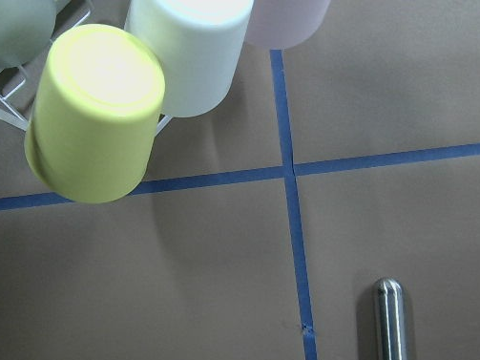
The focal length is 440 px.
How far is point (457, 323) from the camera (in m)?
0.374
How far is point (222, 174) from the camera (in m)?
0.367
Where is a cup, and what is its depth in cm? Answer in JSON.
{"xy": [90, 137], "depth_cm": 22.0}
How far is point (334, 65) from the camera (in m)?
0.369
